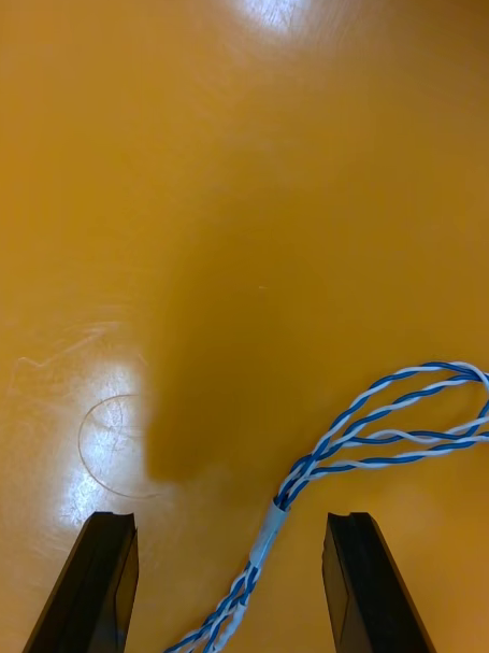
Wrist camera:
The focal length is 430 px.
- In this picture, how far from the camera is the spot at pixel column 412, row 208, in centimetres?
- Approx. 9.8 centimetres
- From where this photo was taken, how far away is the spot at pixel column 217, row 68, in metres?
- Approx. 0.092 metres
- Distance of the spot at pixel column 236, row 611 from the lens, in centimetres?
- Approx. 13.0 centimetres
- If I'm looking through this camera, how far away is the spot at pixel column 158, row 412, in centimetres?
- Approx. 11.5 centimetres
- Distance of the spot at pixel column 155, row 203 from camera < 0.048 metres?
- Nope
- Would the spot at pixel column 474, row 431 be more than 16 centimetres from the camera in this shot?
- Nope
